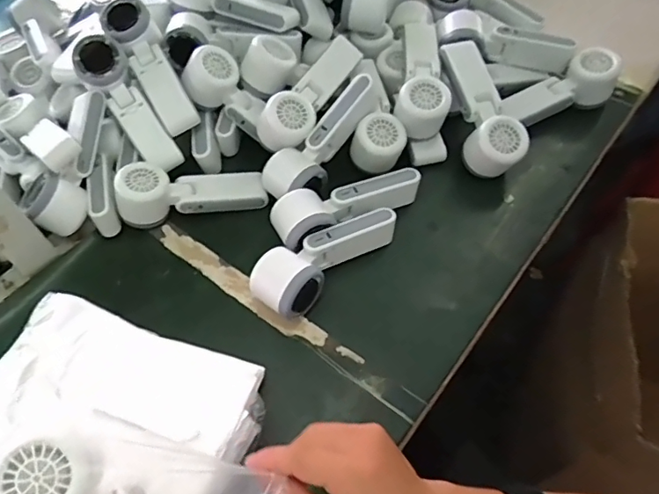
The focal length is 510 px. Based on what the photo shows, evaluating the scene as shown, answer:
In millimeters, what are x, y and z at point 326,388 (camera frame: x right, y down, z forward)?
(-4, 135, 482)

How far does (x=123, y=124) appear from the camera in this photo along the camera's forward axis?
0.582 meters

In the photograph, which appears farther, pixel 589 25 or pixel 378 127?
pixel 589 25

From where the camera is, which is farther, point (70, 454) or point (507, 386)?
point (507, 386)

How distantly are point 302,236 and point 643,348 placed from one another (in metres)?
1.037

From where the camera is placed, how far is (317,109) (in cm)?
60.5

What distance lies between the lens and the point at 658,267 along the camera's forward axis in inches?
38.28

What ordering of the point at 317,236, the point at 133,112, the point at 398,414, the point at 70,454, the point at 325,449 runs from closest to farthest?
1. the point at 70,454
2. the point at 325,449
3. the point at 398,414
4. the point at 317,236
5. the point at 133,112

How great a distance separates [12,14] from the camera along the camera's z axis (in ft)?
2.197

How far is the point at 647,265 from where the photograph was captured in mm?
977

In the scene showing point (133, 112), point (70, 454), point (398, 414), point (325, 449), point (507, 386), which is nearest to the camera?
point (70, 454)

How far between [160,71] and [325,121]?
20.2 cm

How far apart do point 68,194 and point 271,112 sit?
238mm

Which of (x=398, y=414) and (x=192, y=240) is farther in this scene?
(x=192, y=240)

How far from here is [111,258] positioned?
0.554 meters

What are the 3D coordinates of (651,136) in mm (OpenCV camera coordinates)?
(576, -198, 967)

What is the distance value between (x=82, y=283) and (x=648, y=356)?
4.007 ft

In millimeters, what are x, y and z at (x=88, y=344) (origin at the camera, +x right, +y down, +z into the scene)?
(-219, 88, 450)

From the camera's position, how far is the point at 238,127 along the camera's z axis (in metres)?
0.621

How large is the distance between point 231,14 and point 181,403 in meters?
0.468

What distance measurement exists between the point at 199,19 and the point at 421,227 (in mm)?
375

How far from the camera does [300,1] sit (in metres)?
0.660

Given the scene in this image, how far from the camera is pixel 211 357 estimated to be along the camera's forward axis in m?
0.468
